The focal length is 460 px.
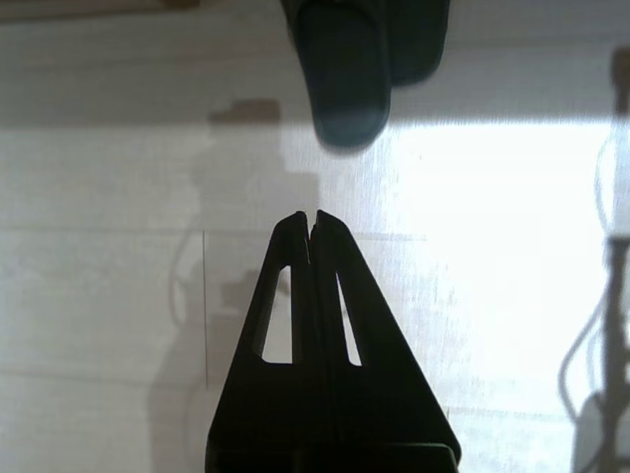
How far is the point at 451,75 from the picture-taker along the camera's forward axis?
499 millimetres

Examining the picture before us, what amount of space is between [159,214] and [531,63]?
1.434 ft

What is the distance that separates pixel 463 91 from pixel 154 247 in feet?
1.288

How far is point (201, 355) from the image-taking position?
1.849 feet

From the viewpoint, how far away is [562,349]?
1.708 feet

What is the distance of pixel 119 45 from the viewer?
20.84 inches

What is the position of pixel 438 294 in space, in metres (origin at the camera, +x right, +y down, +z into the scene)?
(0.136, 0.064, 0.527)

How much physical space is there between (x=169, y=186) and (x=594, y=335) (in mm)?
499

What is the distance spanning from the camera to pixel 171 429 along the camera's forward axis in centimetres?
57.9

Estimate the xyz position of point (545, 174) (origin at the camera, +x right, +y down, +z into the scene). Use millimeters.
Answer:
(237, -64, 502)

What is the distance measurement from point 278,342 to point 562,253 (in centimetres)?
31.6

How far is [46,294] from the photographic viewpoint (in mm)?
575

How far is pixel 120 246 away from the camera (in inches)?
21.95

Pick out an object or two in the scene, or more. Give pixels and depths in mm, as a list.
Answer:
- pale wooden strip [5, 8]: 480 mm

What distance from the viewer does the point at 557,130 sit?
496 mm
